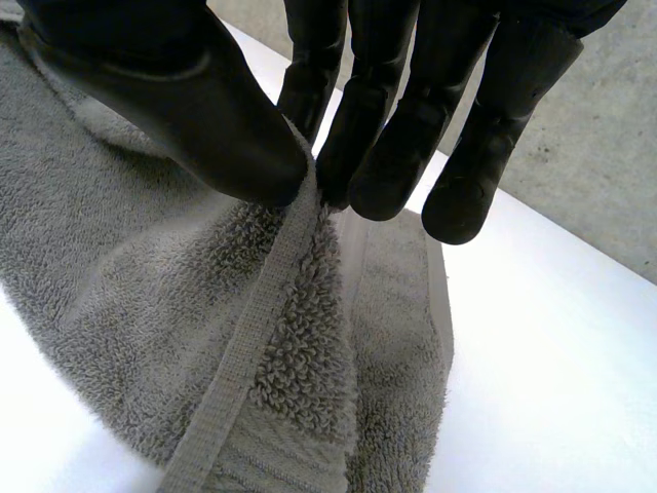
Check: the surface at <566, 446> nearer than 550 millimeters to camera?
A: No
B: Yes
B: Yes
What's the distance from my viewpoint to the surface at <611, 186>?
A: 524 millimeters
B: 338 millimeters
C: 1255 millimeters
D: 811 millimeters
A: 524 millimeters
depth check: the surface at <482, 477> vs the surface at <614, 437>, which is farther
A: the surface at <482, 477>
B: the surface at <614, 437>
B: the surface at <614, 437>
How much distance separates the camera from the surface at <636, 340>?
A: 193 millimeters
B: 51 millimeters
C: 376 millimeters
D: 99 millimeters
C: 376 millimeters
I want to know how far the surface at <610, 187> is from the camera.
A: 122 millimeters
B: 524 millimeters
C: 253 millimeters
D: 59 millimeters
B: 524 millimeters
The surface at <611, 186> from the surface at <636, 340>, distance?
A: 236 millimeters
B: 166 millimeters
A: 236 millimeters
